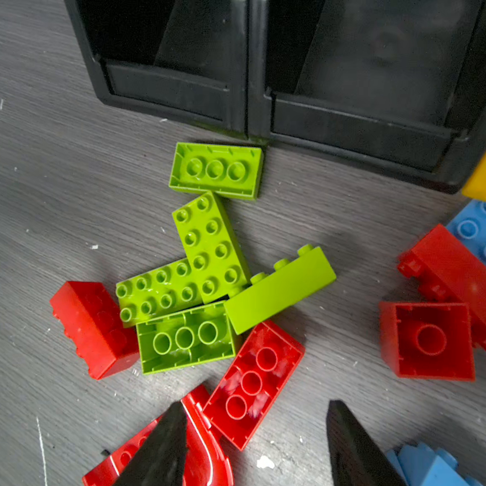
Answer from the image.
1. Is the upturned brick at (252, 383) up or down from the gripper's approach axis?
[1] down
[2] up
[1]
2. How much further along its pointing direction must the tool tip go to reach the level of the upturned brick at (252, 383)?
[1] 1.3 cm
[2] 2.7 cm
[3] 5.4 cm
[3]
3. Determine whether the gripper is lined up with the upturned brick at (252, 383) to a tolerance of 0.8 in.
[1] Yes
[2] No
[2]
